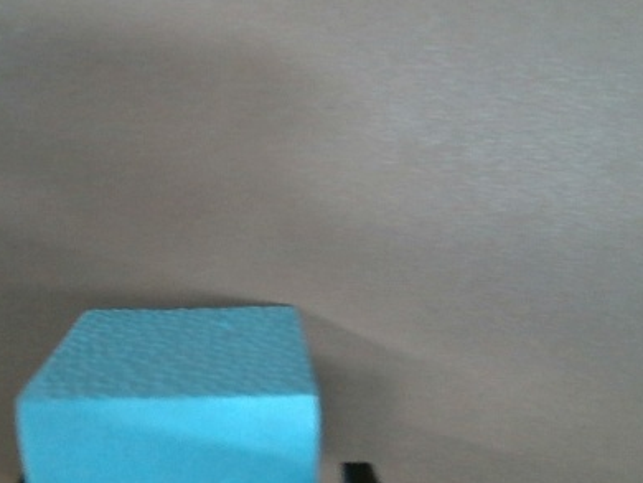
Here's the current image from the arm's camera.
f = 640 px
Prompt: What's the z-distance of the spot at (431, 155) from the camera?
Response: The spot at (431, 155) is at a depth of 17.3 centimeters.

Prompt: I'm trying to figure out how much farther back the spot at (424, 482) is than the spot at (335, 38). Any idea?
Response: The depth of the spot at (424, 482) minus the depth of the spot at (335, 38) comes out to 3.0 centimeters.

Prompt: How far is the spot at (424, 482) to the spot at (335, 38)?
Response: A straight line from the spot at (424, 482) to the spot at (335, 38) would be 13.0 centimeters long.

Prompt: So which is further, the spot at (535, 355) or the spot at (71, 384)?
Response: Between the spot at (535, 355) and the spot at (71, 384), the more distant from the lens is the spot at (535, 355).

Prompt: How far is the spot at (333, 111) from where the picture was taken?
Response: The picture puts the spot at (333, 111) at a depth of 16.7 centimeters.

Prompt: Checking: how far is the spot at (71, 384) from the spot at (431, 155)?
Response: Between the spot at (71, 384) and the spot at (431, 155), the distance is 10.6 centimeters.

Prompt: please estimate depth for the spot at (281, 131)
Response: Seen from the camera, the spot at (281, 131) lies at a depth of 16.7 centimeters.

